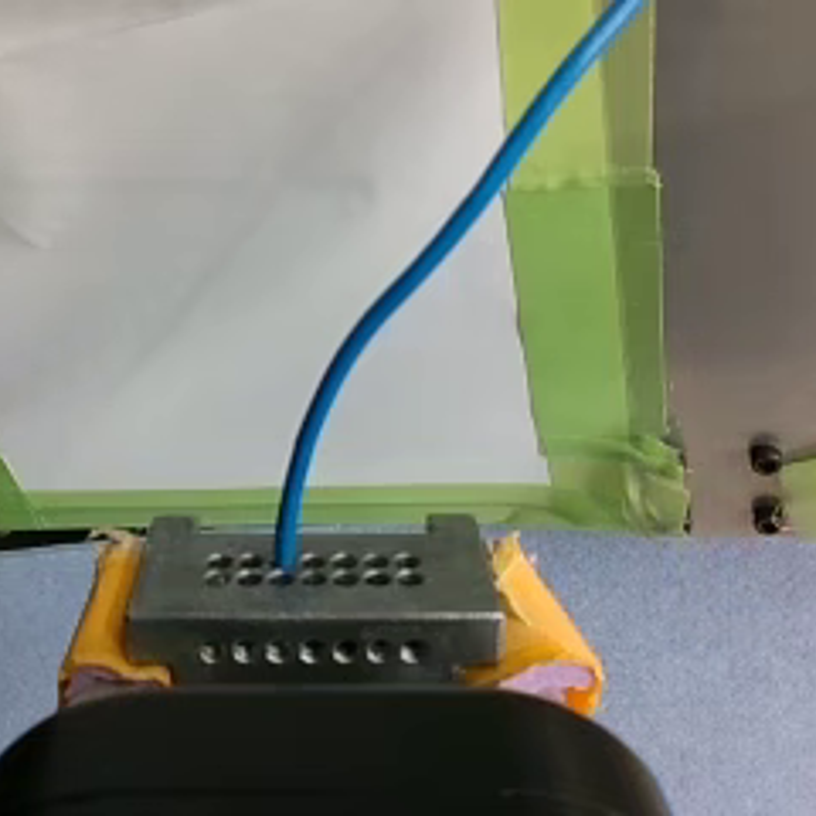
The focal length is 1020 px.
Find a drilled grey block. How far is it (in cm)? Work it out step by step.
Position in the image: (385, 617)
Opposite edges: (134, 600), (498, 600)
Size in pixels = 498 − 134 = 364 px
Physical size ≈ 4.2 cm
Distance = focal length × physical size ÷ size in pixels = 1020 × 4.2 ÷ 364 = 11.8 cm
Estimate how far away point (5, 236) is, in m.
0.39
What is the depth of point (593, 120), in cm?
28.4
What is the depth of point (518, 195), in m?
0.30
